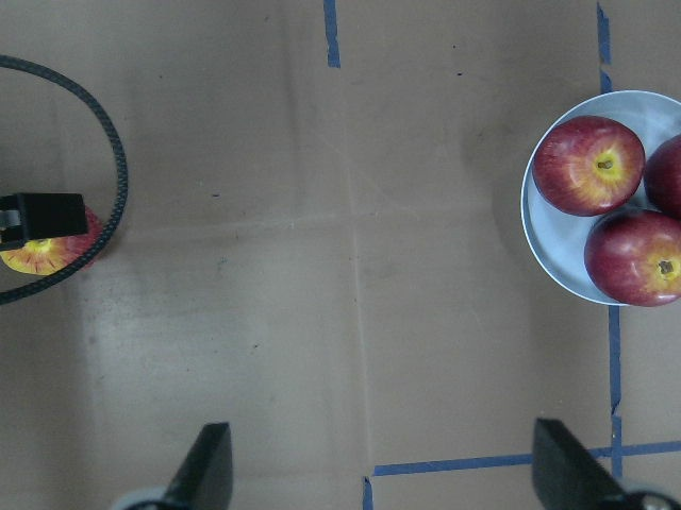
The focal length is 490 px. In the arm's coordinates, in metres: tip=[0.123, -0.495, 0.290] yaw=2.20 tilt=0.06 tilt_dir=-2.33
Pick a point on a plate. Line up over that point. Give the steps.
Plate: at (557, 234)
Going straight down, the gripper lands at: (361, 310)
Error right in the picture ≈ 0.170 m
Error up in the picture ≈ 0.065 m
Picture right, in the arm's axes = (cos(yaw), sin(yaw)) = (cos(2.20), sin(2.20)) = (-0.589, 0.808)
Picture up, in the arm's axes = (-sin(yaw), cos(yaw)) = (-0.808, -0.589)
Move = error right * picture right + error up * picture up = 0.170 * (-0.589, 0.808) + 0.065 * (-0.808, -0.589) = (-0.153, 0.099) m
New position = tip + move = (0.123, -0.495) + (-0.153, 0.099) = (-0.030, -0.396) m
Length of the move = sqrt((-0.153)^2 + 0.099^2) = 0.182 m
Lined up to begin with (within 0.02 m)? 0.182 >= 0.02, so no
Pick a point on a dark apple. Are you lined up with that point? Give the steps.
Dark apple: at (663, 167)
Going straight down, the gripper lands at: (361, 310)
Error right in the picture ≈ 0.239 m
Error up in the picture ≈ 0.116 m
Picture right, in the arm's axes = (cos(yaw), sin(yaw)) = (cos(2.20), sin(2.20)) = (-0.589, 0.808)
Picture up, in the arm's axes = (-sin(yaw), cos(yaw)) = (-0.808, -0.589)
Move = error right * picture right + error up * picture up = 0.239 * (-0.589, 0.808) + 0.116 * (-0.808, -0.589) = (-0.234, 0.125) m
New position = tip + move = (0.123, -0.495) + (-0.234, 0.125) = (-0.111, -0.370) m
Length of the move = sqrt((-0.234)^2 + 0.125^2) = 0.265 m
Lined up (within 0.02 m)? 0.265 >= 0.02, so no
